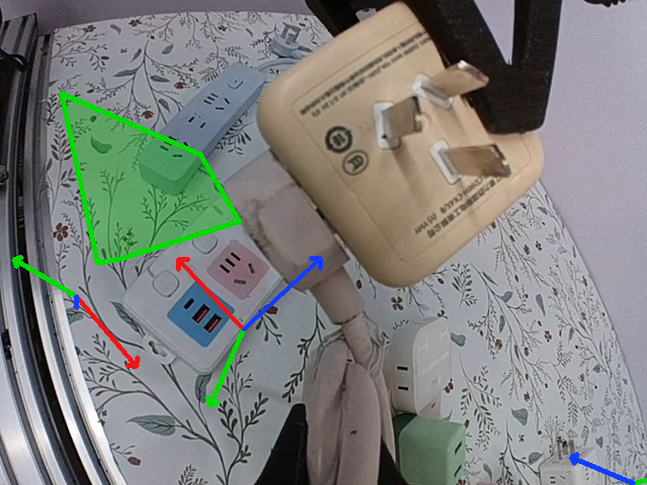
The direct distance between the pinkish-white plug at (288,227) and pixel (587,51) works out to twenty-five inches.
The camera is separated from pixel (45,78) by ten inches.
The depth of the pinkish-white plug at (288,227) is three inches.
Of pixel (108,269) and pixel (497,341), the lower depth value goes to pixel (108,269).
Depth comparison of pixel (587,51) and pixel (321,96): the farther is pixel (587,51).
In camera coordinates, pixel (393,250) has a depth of three inches.
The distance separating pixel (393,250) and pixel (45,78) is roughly sixteen inches.
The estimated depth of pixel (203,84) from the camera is thirteen inches.
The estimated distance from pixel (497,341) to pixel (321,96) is fourteen inches.
